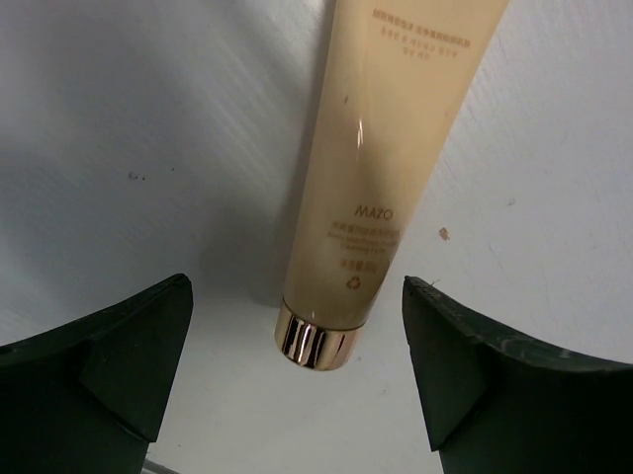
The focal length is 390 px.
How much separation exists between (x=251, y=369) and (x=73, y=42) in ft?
0.497

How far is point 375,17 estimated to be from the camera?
0.338ft

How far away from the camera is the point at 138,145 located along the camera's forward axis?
0.414 ft

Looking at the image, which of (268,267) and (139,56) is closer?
(139,56)

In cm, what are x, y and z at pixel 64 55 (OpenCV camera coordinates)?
(-7.0, -5.3, 11.0)

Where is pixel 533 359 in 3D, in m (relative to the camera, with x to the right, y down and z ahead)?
(0.040, 0.021, 0.069)

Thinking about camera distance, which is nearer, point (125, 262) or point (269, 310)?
point (125, 262)

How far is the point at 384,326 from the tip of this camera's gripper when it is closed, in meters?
0.062

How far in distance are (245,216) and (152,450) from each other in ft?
0.534

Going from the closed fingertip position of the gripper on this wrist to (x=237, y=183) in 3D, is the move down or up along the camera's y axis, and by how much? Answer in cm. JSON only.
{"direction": "up", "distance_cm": 3.7}

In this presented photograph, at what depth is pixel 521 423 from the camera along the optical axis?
65mm

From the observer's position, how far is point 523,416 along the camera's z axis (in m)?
0.064

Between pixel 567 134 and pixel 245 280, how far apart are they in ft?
0.449

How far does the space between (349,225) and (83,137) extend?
8.9cm

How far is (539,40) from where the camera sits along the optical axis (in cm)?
12.4

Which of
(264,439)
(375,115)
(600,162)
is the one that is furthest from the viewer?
(264,439)

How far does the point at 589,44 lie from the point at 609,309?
0.470ft

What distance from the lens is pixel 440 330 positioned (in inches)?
4.13

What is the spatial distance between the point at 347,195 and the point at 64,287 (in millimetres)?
118

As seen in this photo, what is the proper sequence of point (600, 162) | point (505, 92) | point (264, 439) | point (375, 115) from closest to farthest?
point (375, 115)
point (505, 92)
point (600, 162)
point (264, 439)

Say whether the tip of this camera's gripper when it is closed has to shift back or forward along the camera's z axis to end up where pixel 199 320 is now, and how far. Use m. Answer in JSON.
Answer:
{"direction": "forward", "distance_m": 0.021}

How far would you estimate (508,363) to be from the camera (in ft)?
0.226

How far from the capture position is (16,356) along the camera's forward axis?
0.071 m

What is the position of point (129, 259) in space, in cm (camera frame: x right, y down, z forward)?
(-6.9, 0.7, 14.9)

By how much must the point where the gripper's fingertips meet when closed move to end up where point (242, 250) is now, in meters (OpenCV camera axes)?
(-0.021, -0.013, 0.004)

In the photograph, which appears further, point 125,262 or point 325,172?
point 125,262

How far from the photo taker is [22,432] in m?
0.064
